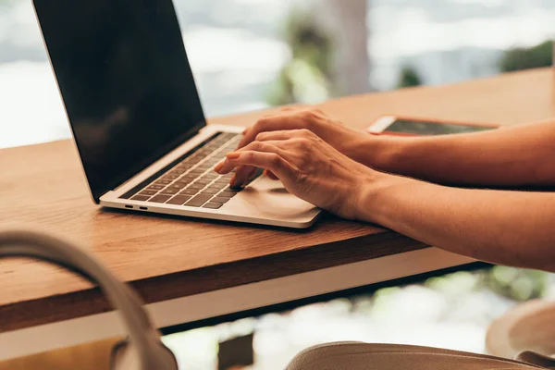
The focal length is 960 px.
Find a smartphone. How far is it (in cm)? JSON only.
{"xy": [423, 127], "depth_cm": 108.8}
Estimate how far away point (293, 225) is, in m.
0.86
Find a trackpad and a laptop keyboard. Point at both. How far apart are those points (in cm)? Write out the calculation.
Trackpad: at (271, 203), depth ~ 90.2 cm
Laptop keyboard: at (194, 178), depth ~ 95.1 cm
Difference across the image ~ 7.9 cm
Depth difference = 95.1 - 90.2 = 4.9 cm
Total distance = sqrt(difference across the image**2 + depth difference**2) = sqrt(7.9**2 + 4.9**2) = 9.3 cm
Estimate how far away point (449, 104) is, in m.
1.20
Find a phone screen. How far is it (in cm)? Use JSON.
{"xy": [432, 128], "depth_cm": 108.2}
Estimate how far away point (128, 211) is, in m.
0.91
